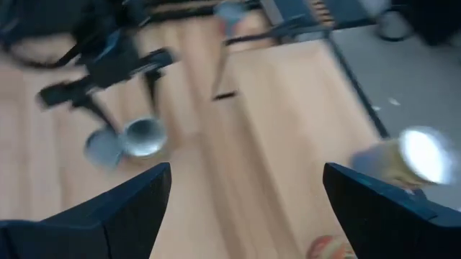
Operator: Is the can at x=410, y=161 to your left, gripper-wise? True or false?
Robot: false
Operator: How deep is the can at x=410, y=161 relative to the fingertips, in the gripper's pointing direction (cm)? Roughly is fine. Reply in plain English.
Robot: Counting only the direction the gripper points, the can at x=410, y=161 is ahead of the jaw tips by 13 centimetres.
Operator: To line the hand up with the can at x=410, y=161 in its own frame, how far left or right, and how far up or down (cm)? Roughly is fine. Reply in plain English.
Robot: In gripper coordinates, pointing the fingers straight at the can at x=410, y=161 calls for a shift of 19 centimetres to the right and 6 centimetres down.
